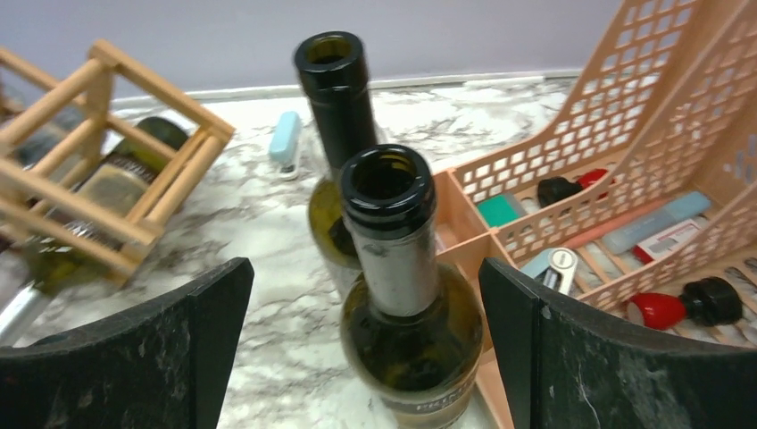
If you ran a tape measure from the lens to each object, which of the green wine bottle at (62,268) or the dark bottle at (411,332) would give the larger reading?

the green wine bottle

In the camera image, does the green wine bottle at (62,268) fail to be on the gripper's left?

no

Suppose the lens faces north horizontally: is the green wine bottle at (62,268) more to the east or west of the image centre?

west

